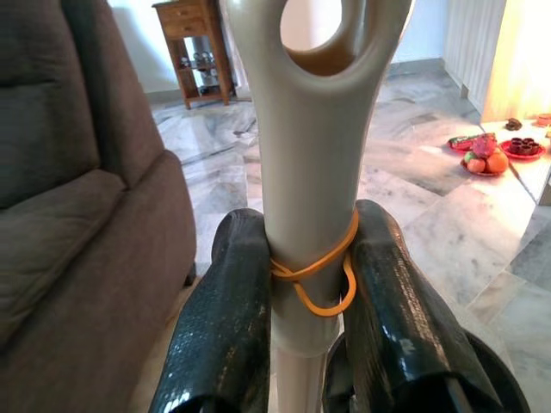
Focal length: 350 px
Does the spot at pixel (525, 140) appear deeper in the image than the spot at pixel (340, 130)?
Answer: Yes.
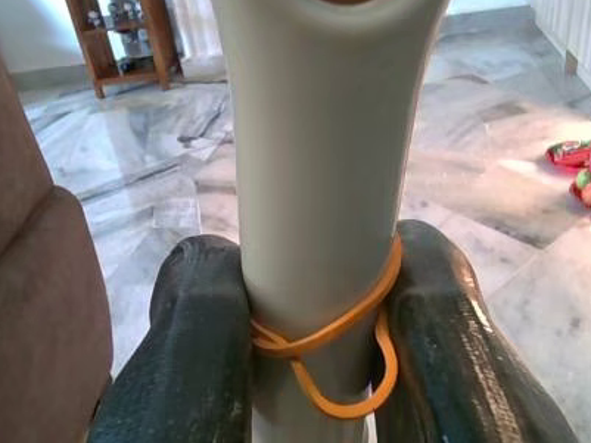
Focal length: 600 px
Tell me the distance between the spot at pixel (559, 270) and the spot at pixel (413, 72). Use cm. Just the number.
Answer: 131.3
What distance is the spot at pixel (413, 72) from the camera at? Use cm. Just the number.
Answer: 6.4
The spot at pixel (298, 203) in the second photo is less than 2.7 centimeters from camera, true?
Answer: No.
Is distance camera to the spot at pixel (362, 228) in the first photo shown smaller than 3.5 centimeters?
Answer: No.
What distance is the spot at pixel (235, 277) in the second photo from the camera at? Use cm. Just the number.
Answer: 7.8
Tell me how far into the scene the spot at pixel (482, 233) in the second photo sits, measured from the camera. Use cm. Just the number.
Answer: 139.9
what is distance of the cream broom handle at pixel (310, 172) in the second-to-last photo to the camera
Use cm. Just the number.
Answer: 6.5
